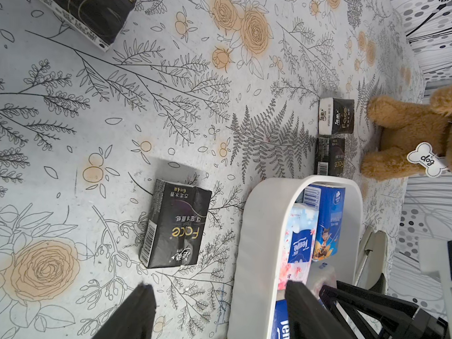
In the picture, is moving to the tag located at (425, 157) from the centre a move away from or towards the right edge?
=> towards
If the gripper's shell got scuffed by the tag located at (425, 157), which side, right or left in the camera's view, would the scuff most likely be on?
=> right
